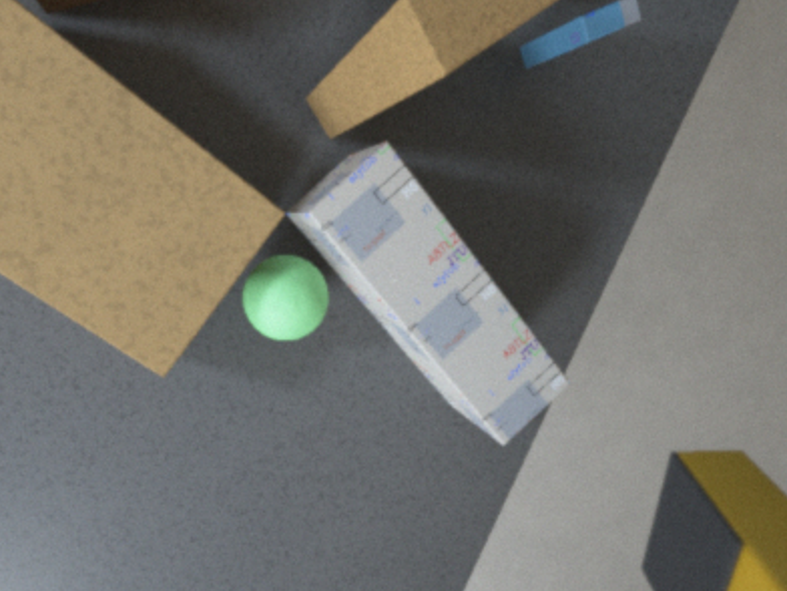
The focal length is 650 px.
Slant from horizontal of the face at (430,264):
0°
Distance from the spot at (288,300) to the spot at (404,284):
0.058 m
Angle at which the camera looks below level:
72°
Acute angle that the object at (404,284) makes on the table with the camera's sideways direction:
50°
